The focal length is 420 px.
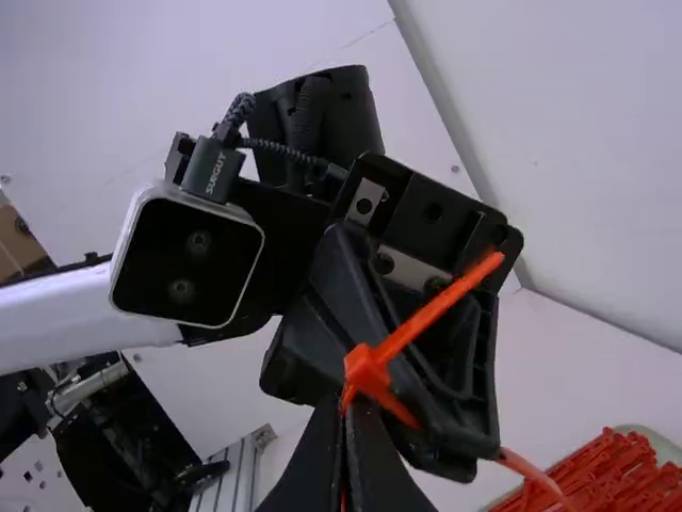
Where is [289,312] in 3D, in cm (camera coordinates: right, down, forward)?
(-2.0, 1.9, 16.0)

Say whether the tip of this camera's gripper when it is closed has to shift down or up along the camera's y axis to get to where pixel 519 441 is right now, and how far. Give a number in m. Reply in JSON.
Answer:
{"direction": "down", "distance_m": 0.210}

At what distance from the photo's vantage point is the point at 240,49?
29.61 inches

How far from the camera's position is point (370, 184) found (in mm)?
156

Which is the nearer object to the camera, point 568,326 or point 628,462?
point 628,462

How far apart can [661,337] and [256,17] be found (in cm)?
84.5

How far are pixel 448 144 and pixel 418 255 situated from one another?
0.75 m

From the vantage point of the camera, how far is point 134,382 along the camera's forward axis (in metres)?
1.83

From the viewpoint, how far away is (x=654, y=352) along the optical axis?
0.58 meters

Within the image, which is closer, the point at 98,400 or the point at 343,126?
the point at 343,126

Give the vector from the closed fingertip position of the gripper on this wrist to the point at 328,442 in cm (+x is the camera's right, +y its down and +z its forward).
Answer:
(-0.3, -0.5, -2.6)

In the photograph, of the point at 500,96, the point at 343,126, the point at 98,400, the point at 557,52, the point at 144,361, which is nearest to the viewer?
the point at 343,126

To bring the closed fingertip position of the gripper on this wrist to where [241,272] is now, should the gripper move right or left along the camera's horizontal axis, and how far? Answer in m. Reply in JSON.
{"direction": "left", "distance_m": 0.036}

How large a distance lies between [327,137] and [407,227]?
80 mm

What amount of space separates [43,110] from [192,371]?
54.7 centimetres

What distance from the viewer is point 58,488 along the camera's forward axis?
334 mm

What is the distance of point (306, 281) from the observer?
15.7 centimetres

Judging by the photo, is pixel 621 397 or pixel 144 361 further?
pixel 144 361

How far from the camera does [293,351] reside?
0.15 m

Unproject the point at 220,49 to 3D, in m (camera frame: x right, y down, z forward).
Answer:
(-0.220, -0.381, 0.748)

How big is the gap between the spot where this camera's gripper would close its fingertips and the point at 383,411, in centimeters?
0.9

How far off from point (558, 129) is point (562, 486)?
1.540ft

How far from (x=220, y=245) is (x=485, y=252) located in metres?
0.09

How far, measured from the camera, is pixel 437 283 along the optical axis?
0.14 metres

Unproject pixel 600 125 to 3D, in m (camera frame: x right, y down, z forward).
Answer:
(0.328, -0.172, 0.526)

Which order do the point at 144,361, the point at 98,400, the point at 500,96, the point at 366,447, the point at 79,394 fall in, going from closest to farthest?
the point at 366,447 → the point at 500,96 → the point at 144,361 → the point at 79,394 → the point at 98,400

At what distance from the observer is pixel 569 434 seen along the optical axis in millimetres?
534
